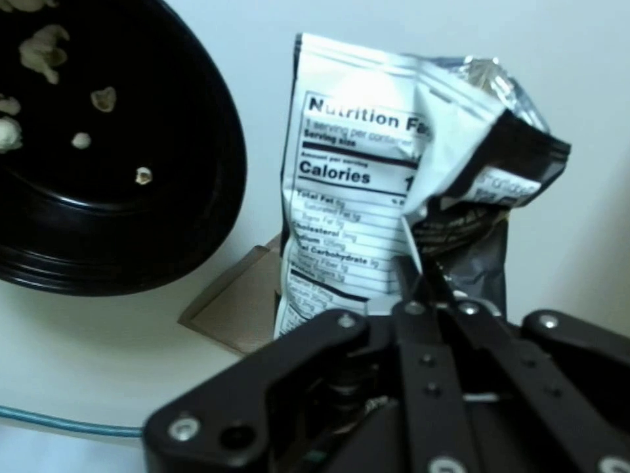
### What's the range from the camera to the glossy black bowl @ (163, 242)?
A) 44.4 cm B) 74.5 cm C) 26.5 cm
C) 26.5 cm

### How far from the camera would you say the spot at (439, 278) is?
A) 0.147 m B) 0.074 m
A) 0.147 m

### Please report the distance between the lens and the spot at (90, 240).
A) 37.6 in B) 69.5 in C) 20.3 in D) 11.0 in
D) 11.0 in

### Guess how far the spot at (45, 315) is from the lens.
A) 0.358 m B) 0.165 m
A) 0.358 m

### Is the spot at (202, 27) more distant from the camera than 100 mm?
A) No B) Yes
B) Yes

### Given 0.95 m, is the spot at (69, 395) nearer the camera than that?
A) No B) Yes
B) Yes

